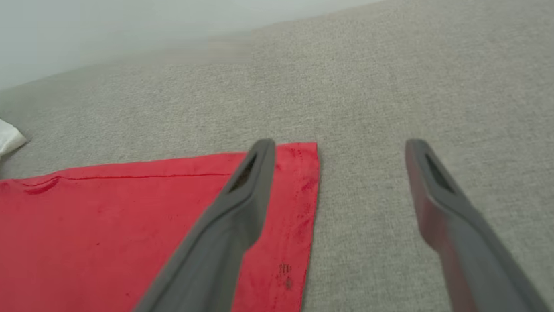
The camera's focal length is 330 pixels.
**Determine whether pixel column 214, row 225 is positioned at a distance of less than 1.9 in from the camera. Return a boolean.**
false

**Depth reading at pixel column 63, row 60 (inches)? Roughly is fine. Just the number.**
26

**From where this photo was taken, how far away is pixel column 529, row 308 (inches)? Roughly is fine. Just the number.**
2

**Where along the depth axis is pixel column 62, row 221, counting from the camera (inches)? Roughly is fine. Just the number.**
10

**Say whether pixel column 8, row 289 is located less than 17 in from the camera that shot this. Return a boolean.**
true

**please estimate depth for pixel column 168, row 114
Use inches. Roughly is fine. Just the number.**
12

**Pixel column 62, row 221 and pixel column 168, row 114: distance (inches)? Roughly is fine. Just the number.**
4

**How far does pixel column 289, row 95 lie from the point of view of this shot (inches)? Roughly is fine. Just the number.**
11

